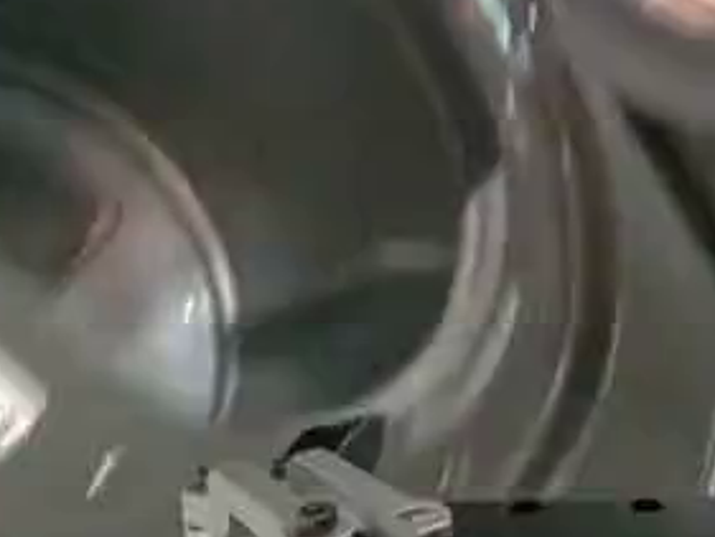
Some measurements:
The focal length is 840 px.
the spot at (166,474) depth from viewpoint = 0.383 m
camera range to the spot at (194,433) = 0.395 m
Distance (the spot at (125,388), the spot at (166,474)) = 0.041 m
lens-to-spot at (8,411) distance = 0.360 m
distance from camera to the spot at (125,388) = 0.387 m
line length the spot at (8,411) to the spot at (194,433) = 0.073 m
